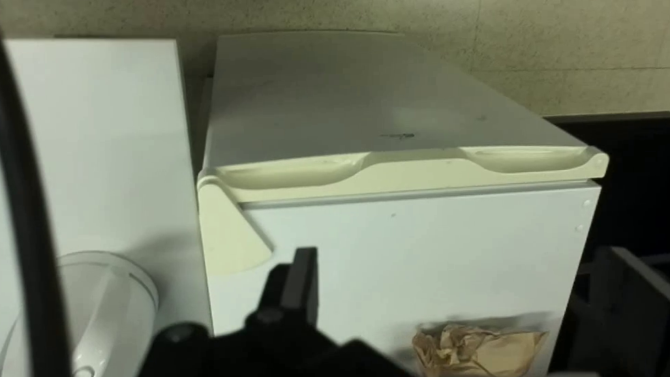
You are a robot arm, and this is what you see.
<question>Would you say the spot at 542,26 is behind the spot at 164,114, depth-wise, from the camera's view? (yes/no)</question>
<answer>yes</answer>
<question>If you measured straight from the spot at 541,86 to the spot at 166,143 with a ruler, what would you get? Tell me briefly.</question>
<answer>Best guess: 132.8 centimeters.</answer>
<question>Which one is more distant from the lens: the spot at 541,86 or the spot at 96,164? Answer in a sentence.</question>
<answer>The spot at 541,86 lies farther out.</answer>
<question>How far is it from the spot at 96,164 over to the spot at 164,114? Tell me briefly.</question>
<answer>Straight line: 12.7 centimeters.</answer>
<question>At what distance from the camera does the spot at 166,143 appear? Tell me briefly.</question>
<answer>Estimated at 75.5 centimeters.</answer>
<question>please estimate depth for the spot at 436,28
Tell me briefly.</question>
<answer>Approximately 153.0 centimeters.</answer>
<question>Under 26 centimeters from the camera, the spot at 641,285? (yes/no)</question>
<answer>yes</answer>
